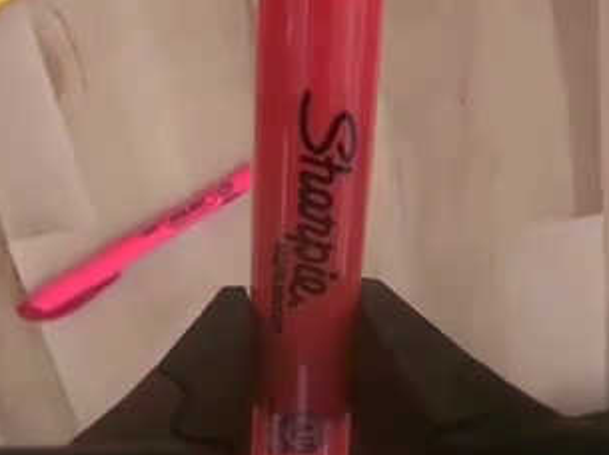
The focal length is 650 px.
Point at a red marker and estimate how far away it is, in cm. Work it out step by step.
Location: (308, 218)
Edges: (251, 195), (365, 198)
Size in pixels = √((365 - 251)² + (198 - 195)²) = 114 px
Actual size ≈ 1.5 cm
Distance from the camera = focal length × actual size / size in pixels = 650 × 1.5 / 114 = 8.6 cm
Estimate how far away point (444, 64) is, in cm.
27.7
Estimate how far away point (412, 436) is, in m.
0.066
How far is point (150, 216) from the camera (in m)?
0.305
